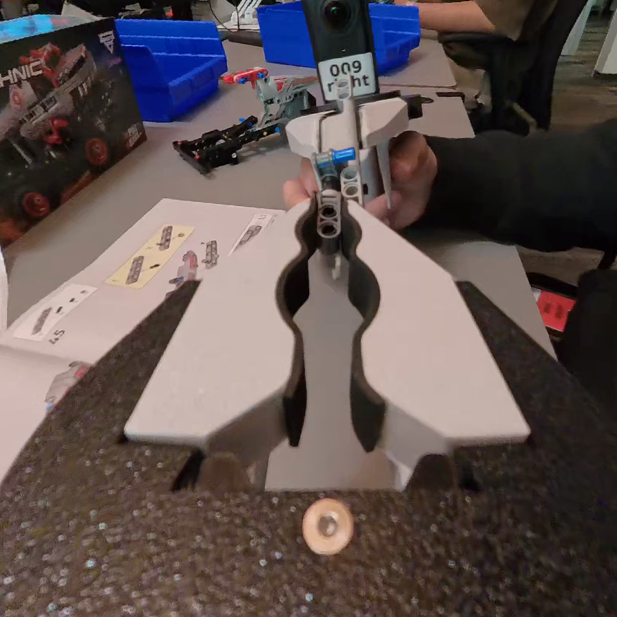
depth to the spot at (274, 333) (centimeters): 8.5
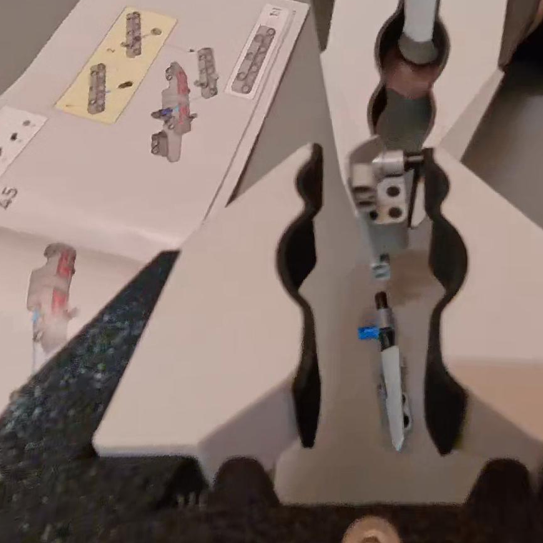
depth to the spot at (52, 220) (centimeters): 25.1
